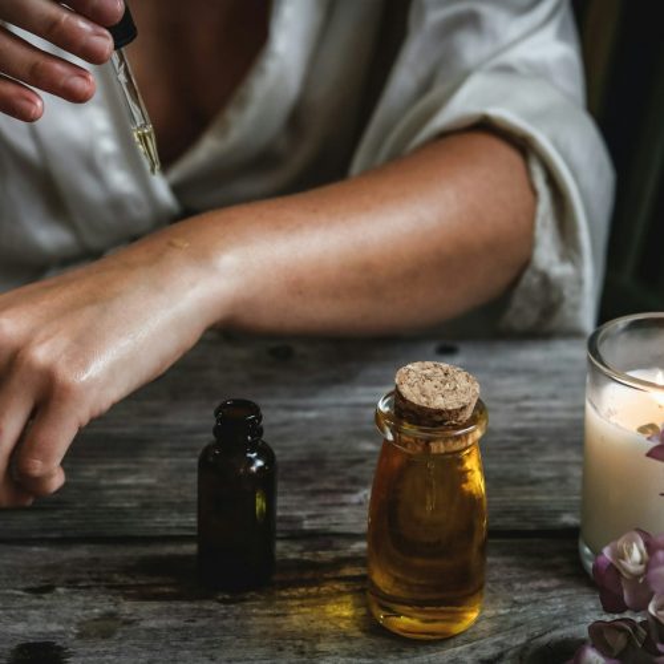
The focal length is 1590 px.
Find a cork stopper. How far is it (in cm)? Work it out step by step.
Location: (434, 393)
Opposite edges: (395, 391), (478, 397)
Apparent size = sqrt((478 - 395)^2 + (397 - 391)^2) = 83 px
Physical size: about 3.3 cm
Depth = focal length * physical size / apparent size = 1590 * 3.3 / 83 = 63.2 cm
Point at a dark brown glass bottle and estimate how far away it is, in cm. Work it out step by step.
Location: (237, 501)
Opposite edges: (234, 588), (239, 399)
Apparent size = sqrt((239 - 234)^2 + (588 - 399)^2) = 189 px
Physical size: about 8.0 cm
Depth = focal length * physical size / apparent size = 1590 * 8.0 / 189 = 67.3 cm
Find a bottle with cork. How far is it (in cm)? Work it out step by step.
Location: (429, 505)
Opposite edges: (424, 638), (434, 364)
Apparent size = sqrt((434 - 424)^2 + (638 - 364)^2) = 274 px
Physical size: about 10.9 cm
Depth = focal length * physical size / apparent size = 1590 * 10.9 / 274 = 63.3 cm
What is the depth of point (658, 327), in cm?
68.4
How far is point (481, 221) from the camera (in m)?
0.847
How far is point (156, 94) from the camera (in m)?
1.001
